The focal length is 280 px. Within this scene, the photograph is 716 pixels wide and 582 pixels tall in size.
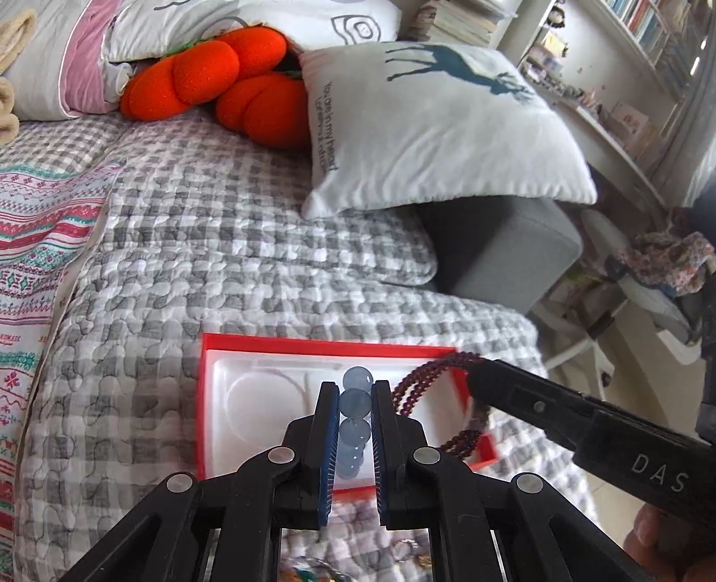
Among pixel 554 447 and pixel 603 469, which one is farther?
pixel 554 447

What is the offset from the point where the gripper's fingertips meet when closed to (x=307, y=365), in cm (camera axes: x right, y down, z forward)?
(-3.3, 0.7, 7.7)

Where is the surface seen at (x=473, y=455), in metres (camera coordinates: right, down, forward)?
(0.078, 0.106, 0.201)

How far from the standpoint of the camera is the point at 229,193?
38.9 centimetres

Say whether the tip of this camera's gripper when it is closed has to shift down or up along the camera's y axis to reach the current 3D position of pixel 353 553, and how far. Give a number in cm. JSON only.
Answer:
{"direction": "down", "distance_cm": 12.8}

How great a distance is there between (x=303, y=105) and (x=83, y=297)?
41.7cm

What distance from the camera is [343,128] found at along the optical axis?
0.366m

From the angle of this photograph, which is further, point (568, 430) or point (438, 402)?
point (438, 402)

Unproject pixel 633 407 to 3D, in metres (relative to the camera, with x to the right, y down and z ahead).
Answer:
(1.181, 0.459, 1.001)

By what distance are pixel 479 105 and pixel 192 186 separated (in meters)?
0.389

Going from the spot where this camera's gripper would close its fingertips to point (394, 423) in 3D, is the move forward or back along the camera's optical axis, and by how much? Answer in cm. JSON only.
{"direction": "back", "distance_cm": 3.8}

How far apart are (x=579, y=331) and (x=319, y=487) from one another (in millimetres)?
1203

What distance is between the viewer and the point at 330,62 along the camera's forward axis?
41.4 cm

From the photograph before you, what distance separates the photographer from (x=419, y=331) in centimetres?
32.8

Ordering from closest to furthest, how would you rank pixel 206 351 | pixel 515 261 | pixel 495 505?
pixel 495 505
pixel 206 351
pixel 515 261

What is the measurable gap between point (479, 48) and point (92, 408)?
2.373 feet

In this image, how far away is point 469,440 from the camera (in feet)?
0.501

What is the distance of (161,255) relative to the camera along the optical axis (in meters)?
0.272

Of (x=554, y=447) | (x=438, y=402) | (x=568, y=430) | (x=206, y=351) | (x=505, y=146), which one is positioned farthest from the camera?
(x=505, y=146)

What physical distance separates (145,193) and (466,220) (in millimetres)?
419

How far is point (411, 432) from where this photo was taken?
91 millimetres

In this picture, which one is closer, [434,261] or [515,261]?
[515,261]

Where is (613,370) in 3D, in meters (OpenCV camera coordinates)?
(1.016, 0.280, 1.014)

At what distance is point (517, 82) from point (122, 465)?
2.119 feet

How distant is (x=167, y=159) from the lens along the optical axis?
39.6cm

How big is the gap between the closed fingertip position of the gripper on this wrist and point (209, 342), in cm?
10.1

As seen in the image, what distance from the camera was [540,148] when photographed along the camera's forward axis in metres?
0.348
